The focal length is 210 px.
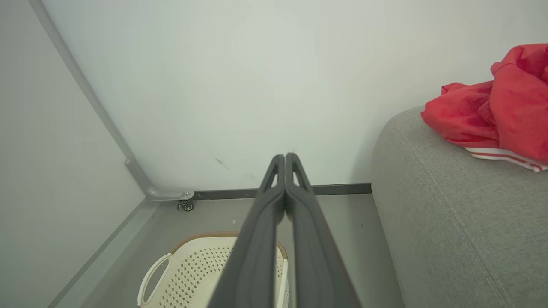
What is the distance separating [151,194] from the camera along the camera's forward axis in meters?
0.830

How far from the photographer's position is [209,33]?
526 mm

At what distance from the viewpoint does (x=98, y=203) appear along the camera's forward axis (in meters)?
0.671

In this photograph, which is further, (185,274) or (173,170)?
(173,170)

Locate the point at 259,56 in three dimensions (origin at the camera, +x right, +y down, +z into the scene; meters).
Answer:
(-0.035, -0.241, 0.537)

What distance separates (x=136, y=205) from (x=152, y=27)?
628 millimetres

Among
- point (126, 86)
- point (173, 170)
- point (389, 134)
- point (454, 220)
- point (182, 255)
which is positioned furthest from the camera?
point (173, 170)

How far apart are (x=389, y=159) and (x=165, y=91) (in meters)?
0.633

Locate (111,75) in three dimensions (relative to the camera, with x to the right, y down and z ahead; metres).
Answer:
(-0.494, -0.233, 0.635)

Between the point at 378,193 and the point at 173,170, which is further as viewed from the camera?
the point at 173,170

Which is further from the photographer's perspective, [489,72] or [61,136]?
[61,136]

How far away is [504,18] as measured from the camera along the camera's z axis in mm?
401

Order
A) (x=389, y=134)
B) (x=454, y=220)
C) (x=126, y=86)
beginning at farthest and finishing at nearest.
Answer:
(x=126, y=86), (x=389, y=134), (x=454, y=220)

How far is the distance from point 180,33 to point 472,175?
0.656 metres

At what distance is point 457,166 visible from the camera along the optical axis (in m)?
0.290

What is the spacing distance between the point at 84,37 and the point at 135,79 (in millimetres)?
170

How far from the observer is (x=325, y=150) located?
0.661m

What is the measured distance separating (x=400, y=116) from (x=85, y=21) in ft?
2.778

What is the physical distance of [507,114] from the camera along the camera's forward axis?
23.7 centimetres

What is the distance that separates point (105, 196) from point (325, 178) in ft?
2.439

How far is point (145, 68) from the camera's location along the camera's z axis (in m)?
0.607

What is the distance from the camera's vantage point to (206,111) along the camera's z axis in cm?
65.5

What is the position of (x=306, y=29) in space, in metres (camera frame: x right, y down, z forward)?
(0.076, -0.281, 0.486)
